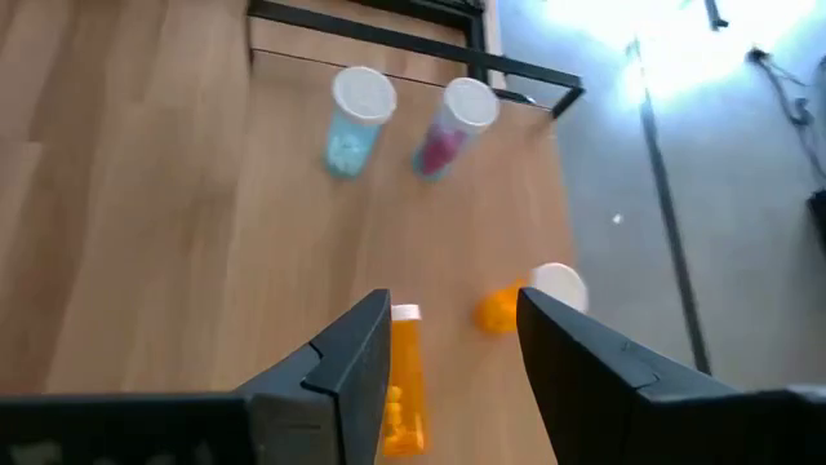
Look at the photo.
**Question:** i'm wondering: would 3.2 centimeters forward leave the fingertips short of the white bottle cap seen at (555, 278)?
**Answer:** yes

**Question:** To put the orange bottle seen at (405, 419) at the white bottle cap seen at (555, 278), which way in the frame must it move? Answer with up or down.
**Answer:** up

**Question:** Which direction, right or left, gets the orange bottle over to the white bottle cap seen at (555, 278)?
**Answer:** right

